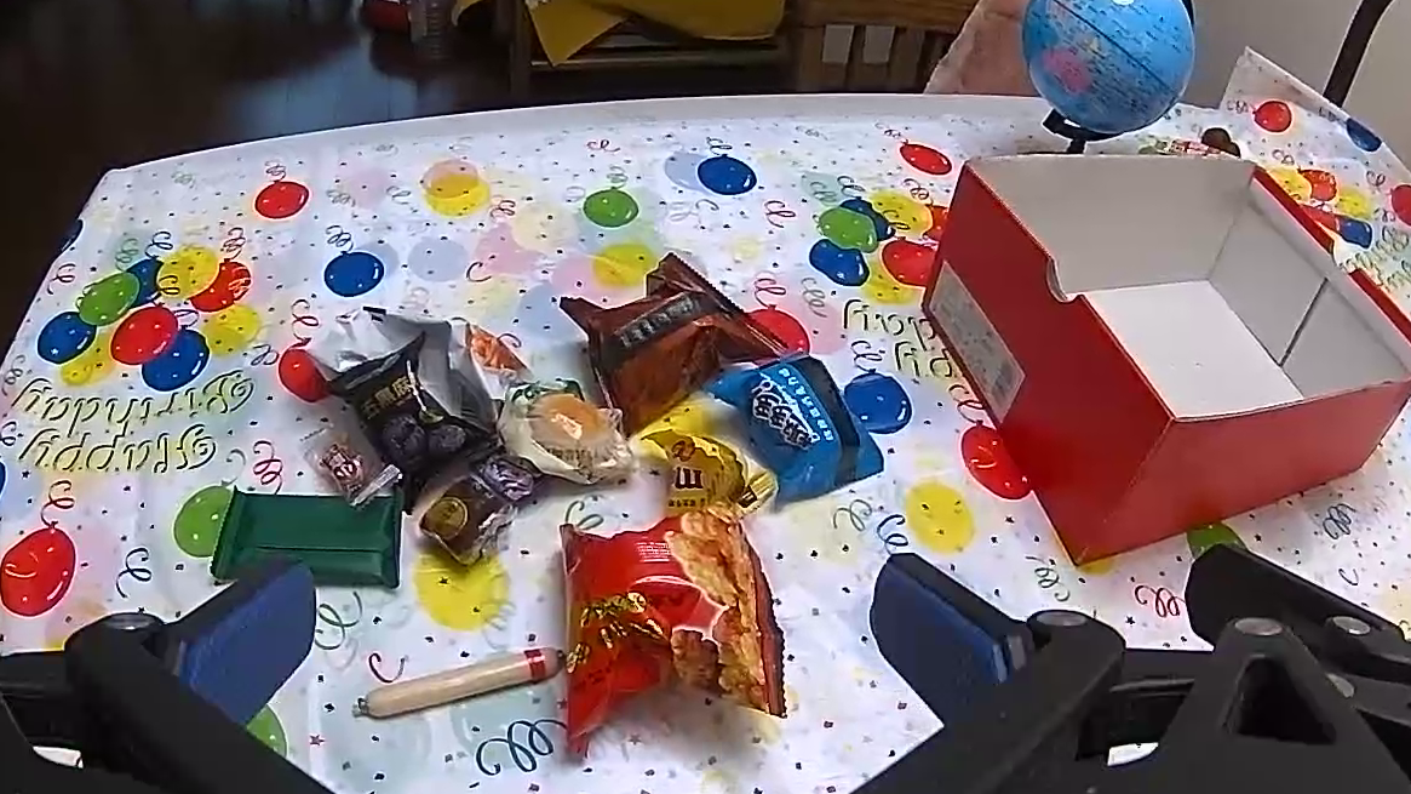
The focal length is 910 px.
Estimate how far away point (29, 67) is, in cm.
250.0
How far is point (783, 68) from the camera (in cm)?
229.0
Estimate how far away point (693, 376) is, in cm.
47.6
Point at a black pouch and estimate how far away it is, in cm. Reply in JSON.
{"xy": [405, 407], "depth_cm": 42.3}
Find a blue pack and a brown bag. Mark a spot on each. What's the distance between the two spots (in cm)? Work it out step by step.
Blue pack: pixel (792, 430), depth ≈ 43.1 cm
Brown bag: pixel (667, 335), depth ≈ 46.4 cm
Difference in the image plane ≈ 7.4 cm
Depth difference = 46.4 − 43.1 = 3.3 cm
Total distance = √(difference in the image plane² + depth difference²) = √(7.4² + 3.3²) = 8.1 cm
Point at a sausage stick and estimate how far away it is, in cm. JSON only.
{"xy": [468, 683], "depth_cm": 35.2}
